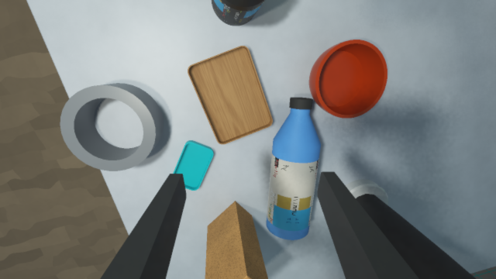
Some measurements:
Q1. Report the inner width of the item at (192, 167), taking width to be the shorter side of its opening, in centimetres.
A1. 4.0

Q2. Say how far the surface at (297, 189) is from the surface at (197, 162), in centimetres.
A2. 15.0

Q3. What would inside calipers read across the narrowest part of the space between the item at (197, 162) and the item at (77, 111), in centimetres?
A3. 3.4

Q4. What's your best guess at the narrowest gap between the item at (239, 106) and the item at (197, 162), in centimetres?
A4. 1.5

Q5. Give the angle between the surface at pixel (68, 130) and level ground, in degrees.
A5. 0

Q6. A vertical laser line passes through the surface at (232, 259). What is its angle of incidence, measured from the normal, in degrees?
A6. 90

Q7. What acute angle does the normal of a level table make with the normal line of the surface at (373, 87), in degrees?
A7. 83

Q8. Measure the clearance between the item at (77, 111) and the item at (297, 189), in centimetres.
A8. 15.2

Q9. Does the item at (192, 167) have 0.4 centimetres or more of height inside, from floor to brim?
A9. yes

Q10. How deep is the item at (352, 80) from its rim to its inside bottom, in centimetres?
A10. 3.7

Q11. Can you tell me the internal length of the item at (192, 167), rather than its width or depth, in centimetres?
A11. 6.7

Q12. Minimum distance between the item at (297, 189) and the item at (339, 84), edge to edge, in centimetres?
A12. 0.5

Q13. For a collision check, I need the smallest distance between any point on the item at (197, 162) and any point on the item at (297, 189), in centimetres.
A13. 8.4

